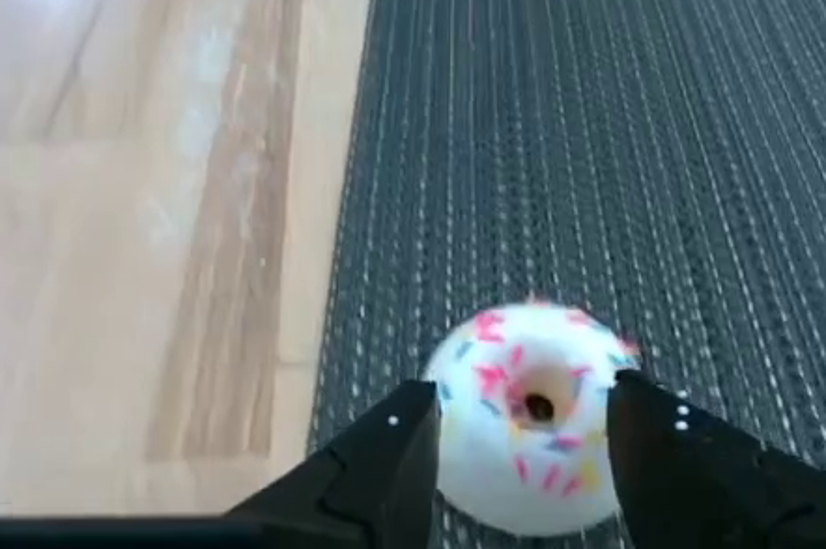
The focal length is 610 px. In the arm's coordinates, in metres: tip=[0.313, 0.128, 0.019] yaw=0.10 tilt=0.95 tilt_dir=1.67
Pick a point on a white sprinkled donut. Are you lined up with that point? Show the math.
White sprinkled donut: pixel (531, 415)
Going straight down, the gripper lands at: (518, 415)
Offset right in the picture ≈ 0.003 m
Offset up in the picture ≈ 0.003 m
Picture right, in the arm's axes = (cos(yaw), sin(yaw)) = (cos(0.10), sin(0.10)) = (0.995, 0.100)
Picture up, in the arm's axes = (-sin(yaw), cos(yaw)) = (-0.100, 0.995)
Move = offset right × picture right + offset up × picture up = 0.003 × (0.995, 0.100) + 0.003 × (-0.100, 0.995) = (0.003, 0.003) m
Goal = tip + move = (0.313, 0.128) + (0.003, 0.003) = (0.316, 0.131) m
Length of the move = √(0.003² + 0.003²) = 0.004 m
Lined up (within 0.02 m)? 0.004 < 0.02, so yes
